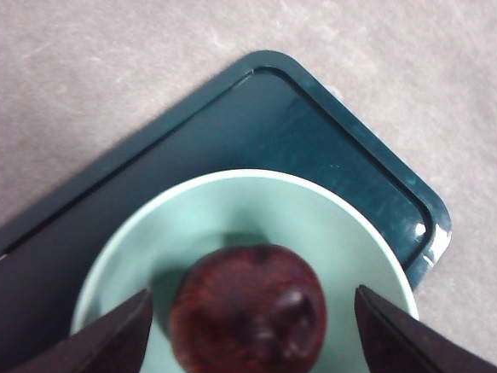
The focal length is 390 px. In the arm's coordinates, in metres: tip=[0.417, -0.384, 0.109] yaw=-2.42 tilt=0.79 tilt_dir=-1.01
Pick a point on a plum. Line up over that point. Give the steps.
Plum: pixel (250, 320)
Where the gripper would land: (252, 305)
Offset right in the image ≈ 0.000 m
Offset up in the image ≈ -0.005 m
Image right, in the arm's axes = (cos(yaw), sin(yaw)) = (cos(-2.42), sin(-2.42)) = (-0.751, -0.661)
Image up, in the arm's axes = (-sin(yaw), cos(yaw)) = (0.661, -0.751)
Move = offset right × image right + offset up × image up = 0.000 × (-0.751, -0.661) + (-0.005) × (0.661, -0.751) = (-0.003, 0.004) m
Target = tip + move = (0.417, -0.384) + (-0.003, 0.004) = (0.414, -0.380) m
Distance to move = √((-0.003)² + 0.004²) = 0.005 m
Lined up already (within 0.02 m)? 0.005 < 0.02, so yes
